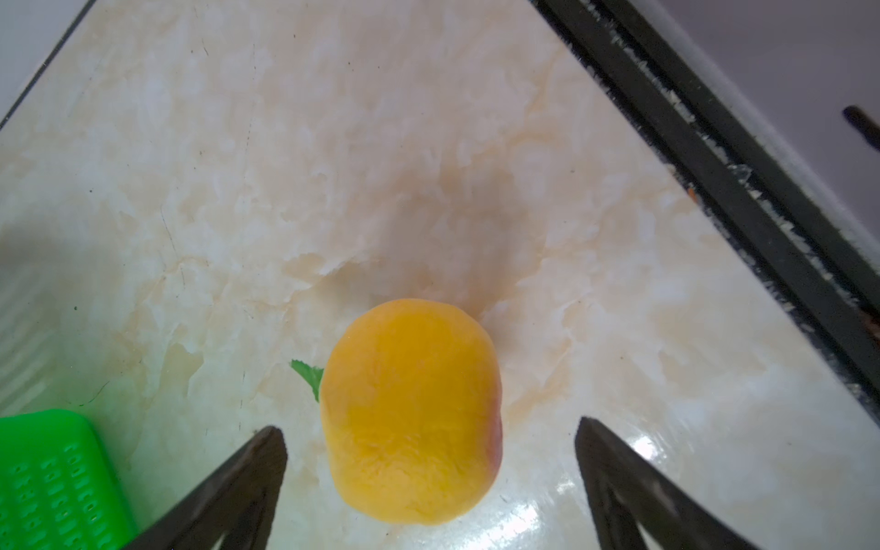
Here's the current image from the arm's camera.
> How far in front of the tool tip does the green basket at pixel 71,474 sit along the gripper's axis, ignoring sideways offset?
53 mm
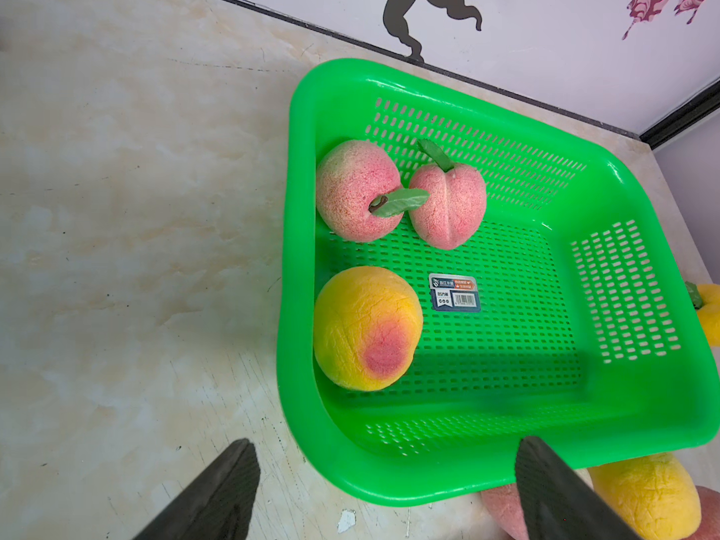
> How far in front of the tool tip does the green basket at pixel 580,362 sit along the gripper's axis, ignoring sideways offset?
216 mm
